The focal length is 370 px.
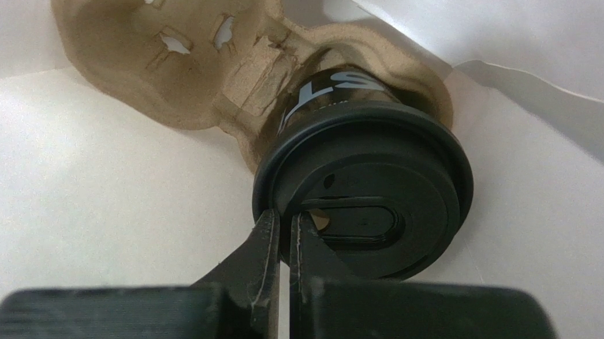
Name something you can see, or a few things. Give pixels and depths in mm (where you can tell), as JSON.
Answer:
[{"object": "pulp carrier", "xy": [171, 45]}, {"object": "takeout coffee", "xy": [371, 192], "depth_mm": 140}]

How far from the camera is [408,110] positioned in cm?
13.8

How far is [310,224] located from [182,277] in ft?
0.805

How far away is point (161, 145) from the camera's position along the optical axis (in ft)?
0.888

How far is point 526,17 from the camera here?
21.3cm

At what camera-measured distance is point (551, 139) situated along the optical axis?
24.4cm

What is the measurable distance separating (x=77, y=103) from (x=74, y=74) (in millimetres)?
22

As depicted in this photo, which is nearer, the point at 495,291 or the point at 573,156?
the point at 495,291

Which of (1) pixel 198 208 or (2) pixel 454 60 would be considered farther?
(1) pixel 198 208

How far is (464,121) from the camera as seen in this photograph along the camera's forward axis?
243mm

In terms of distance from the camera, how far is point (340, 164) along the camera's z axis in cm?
13.2

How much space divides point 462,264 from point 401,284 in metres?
0.293

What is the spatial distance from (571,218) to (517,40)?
137 millimetres

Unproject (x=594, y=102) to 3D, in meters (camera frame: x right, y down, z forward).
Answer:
(0.176, -0.040, 0.231)

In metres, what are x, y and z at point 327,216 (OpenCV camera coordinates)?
(0.009, 0.018, 0.144)

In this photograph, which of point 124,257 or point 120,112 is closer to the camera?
point 120,112

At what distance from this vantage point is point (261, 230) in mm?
114

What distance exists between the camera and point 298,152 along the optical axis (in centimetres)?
14.1
